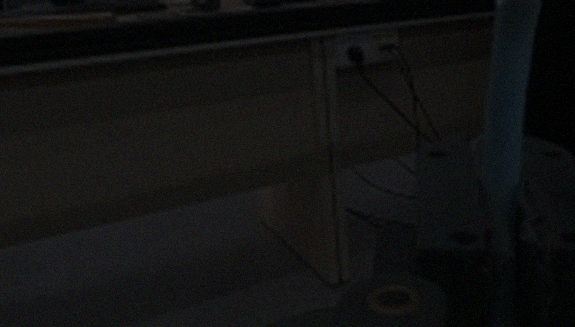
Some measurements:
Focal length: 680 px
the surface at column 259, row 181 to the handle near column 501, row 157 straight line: 1.61 m
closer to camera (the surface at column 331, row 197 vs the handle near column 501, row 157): the handle near column 501, row 157
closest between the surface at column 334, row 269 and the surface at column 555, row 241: the surface at column 555, row 241
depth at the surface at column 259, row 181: 1.70 m
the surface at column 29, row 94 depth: 1.44 m
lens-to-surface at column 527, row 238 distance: 0.08 m
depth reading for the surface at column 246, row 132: 1.63 m
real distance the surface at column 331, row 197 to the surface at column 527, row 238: 1.69 m
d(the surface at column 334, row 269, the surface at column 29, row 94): 0.84 m
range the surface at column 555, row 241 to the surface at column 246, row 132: 1.57 m
